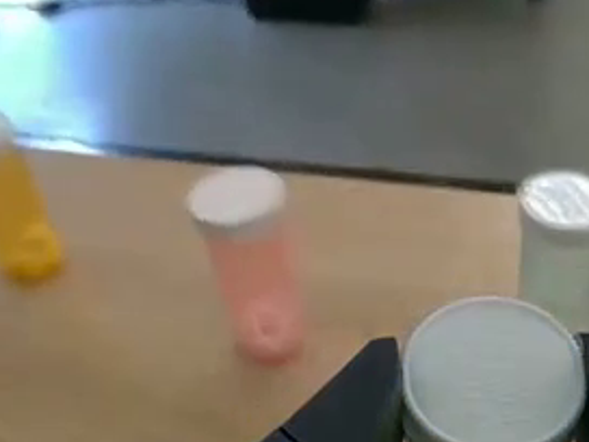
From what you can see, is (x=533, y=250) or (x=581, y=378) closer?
(x=581, y=378)

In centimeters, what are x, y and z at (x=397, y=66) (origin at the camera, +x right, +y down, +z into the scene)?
(36.5, -54.4, 246.6)

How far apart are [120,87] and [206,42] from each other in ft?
1.30

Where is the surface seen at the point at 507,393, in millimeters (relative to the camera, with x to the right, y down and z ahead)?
(30, 24, 94)

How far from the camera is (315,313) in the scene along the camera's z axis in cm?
24.3

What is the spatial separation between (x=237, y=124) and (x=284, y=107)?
16.9cm

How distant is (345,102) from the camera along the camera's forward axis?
2.31 m

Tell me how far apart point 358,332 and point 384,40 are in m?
2.51

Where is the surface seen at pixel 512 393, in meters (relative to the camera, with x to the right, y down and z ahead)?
(0.030, 0.024, 0.093)

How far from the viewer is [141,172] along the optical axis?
1.054 ft

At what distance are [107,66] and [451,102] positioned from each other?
125.4 cm

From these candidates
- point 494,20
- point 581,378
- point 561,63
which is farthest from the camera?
point 494,20

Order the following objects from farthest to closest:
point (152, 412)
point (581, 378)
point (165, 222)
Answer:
point (165, 222)
point (152, 412)
point (581, 378)

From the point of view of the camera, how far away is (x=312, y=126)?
2.23 m

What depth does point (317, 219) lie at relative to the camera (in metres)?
0.28

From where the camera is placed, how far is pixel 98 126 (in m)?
2.38

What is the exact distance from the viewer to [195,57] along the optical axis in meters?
2.68

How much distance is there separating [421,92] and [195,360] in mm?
2172

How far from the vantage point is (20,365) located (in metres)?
0.24

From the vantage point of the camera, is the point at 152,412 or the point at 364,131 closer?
the point at 152,412

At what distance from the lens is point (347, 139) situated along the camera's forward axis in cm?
214.5

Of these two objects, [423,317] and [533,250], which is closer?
[533,250]

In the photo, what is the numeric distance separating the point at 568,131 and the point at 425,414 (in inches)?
83.82
